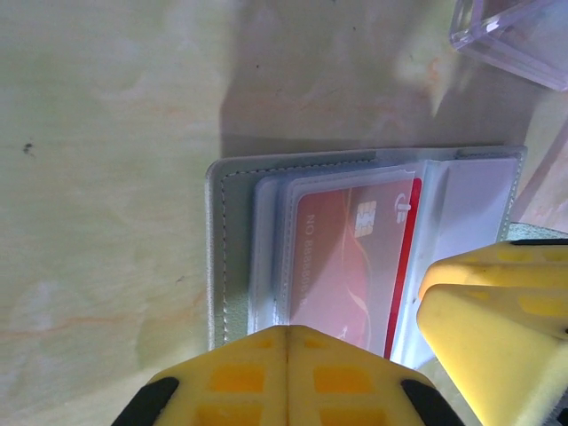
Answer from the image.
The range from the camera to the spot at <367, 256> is 11.1 centimeters.
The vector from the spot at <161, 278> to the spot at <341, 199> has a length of 5.2 centimeters.
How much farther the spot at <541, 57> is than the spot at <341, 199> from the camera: 4.4 centimeters.
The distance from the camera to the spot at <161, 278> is 8.6 centimeters.
